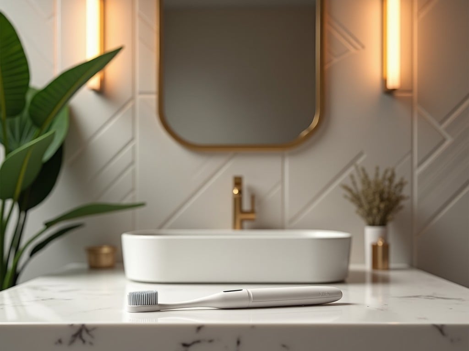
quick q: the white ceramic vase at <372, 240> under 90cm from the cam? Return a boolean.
False
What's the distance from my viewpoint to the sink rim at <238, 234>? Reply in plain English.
Measured from the camera, the sink rim at <238, 234> is 160.7cm away.
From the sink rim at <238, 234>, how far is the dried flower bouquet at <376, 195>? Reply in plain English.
As the crow flies, the sink rim at <238, 234> to the dried flower bouquet at <376, 195> is 29.1cm.
